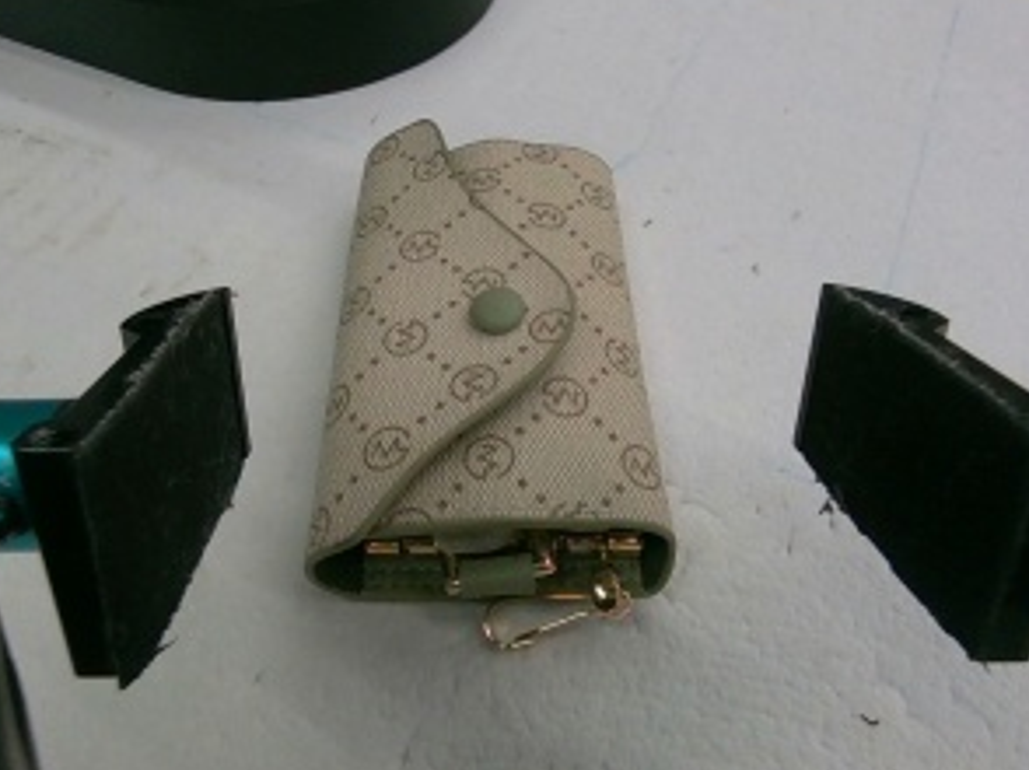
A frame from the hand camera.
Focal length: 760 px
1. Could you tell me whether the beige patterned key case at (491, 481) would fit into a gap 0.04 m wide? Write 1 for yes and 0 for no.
0
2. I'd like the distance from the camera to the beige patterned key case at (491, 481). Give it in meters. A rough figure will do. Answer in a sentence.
Along the camera's viewing axis, the beige patterned key case at (491, 481) is 0.12 m out.
